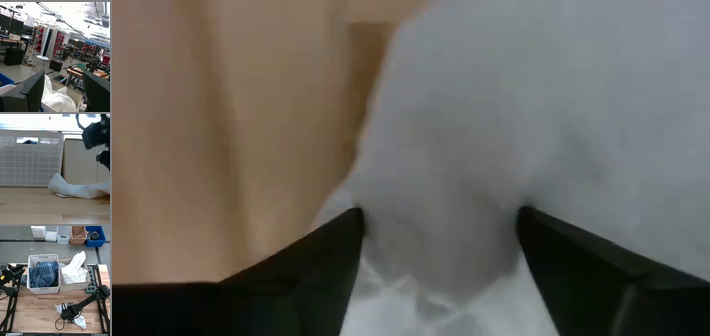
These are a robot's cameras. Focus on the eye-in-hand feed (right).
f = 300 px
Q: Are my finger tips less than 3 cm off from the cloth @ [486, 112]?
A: no
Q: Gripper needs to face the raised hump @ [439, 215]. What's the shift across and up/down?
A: left 0.1 cm, up 0.2 cm
